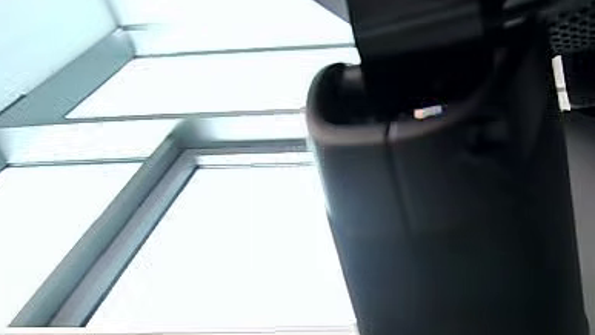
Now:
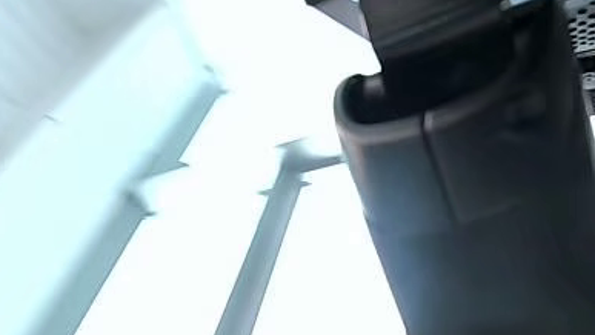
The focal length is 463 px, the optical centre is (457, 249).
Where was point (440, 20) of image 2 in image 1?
on the gripper
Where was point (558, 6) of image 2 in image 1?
on the gripper
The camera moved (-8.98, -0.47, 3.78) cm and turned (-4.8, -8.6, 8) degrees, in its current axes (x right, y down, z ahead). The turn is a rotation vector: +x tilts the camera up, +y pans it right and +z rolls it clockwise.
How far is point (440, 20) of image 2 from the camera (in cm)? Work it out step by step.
In image 1: it moves with the camera, so can't triangulate
Estimated depth ≈ 4.7 cm
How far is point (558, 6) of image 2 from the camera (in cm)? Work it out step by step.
In image 1: it moves with the camera, so can't triangulate
Estimated depth ≈ 4.9 cm
